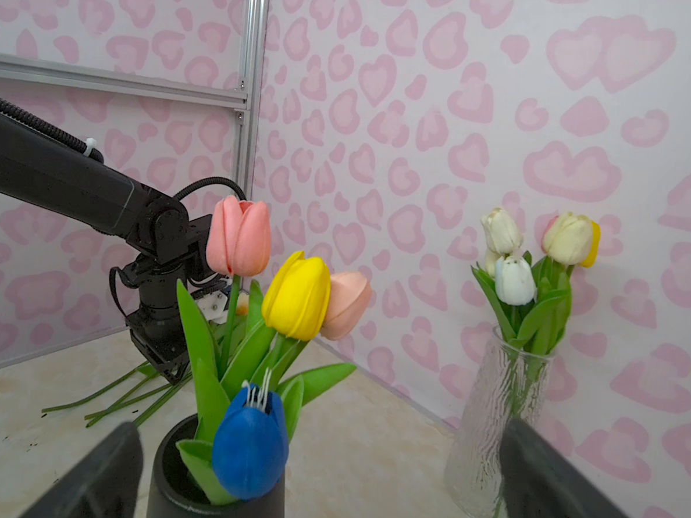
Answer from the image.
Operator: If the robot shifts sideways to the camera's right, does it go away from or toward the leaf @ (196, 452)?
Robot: away from
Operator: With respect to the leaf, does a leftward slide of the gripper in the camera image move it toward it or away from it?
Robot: toward it
